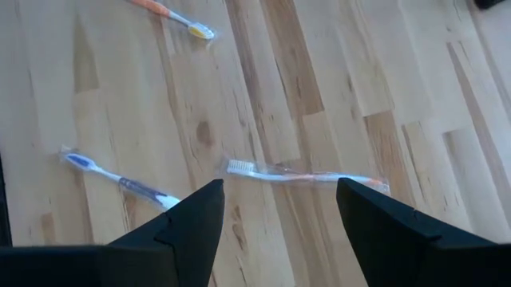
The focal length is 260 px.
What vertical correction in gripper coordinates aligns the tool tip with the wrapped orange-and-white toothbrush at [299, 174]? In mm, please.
91mm down.
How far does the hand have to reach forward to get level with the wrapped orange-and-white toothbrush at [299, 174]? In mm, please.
186mm.
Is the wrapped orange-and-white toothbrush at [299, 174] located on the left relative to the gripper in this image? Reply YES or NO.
NO.
